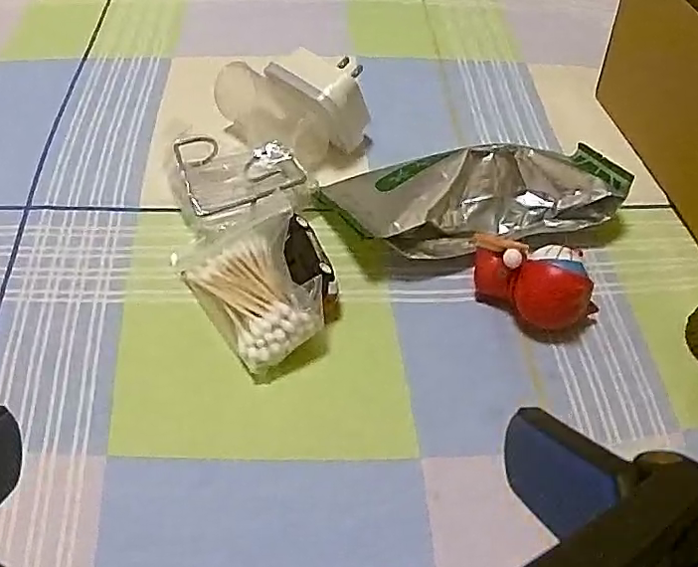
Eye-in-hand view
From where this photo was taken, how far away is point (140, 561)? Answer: It's about 296 millimetres away.
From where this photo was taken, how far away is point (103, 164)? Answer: It's about 464 millimetres away.
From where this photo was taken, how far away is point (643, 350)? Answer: It's about 402 millimetres away.
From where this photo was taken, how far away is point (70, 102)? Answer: It's about 502 millimetres away.
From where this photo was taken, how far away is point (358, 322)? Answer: It's about 398 millimetres away.
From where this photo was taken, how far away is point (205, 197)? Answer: It's about 417 millimetres away.
